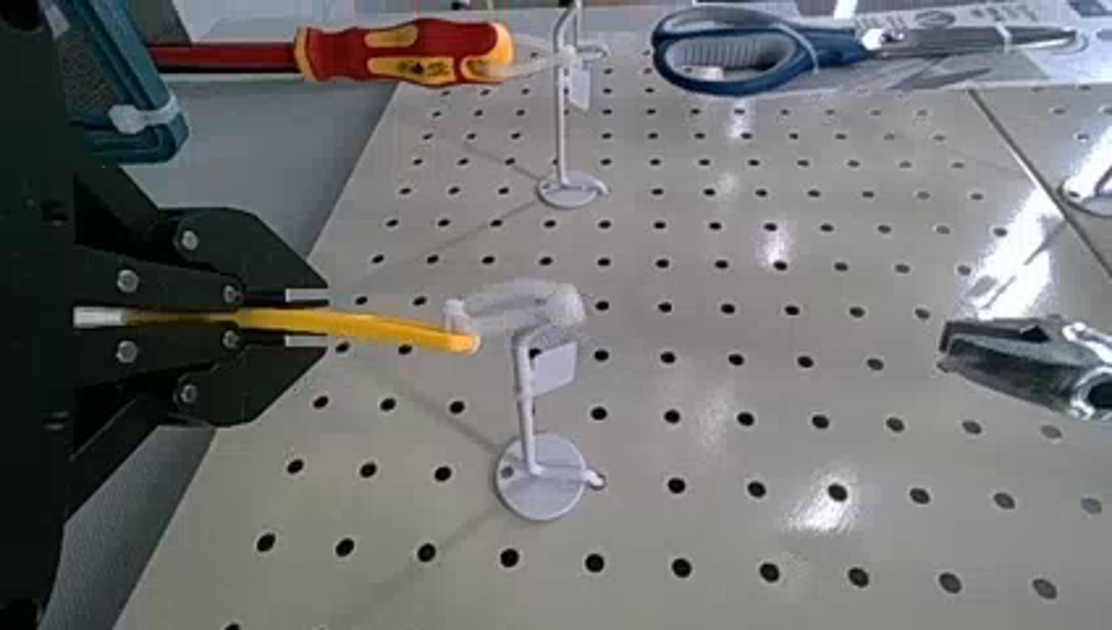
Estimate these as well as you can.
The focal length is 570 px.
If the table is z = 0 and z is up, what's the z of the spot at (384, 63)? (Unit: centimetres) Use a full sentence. The spot at (384, 63) is 8.0 cm above the table.
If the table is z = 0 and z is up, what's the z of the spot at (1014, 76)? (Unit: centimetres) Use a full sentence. Measured up from the table, the spot at (1014, 76) is at 8.7 cm.
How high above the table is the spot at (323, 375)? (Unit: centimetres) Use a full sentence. The spot at (323, 375) is 0.0 cm above the table.
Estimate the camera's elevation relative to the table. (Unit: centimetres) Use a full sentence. The camera is 19.8 cm above the table.
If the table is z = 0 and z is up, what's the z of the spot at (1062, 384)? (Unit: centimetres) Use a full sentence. Measured up from the table, the spot at (1062, 384) is at 9.5 cm.
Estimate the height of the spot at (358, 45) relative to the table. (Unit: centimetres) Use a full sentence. Measured up from the table, the spot at (358, 45) is at 8.6 cm.
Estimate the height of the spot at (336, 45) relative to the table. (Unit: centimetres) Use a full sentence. Measured up from the table, the spot at (336, 45) is at 8.6 cm.
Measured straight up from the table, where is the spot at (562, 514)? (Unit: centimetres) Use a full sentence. Measured up from the table, the spot at (562, 514) is at 0.0 cm.
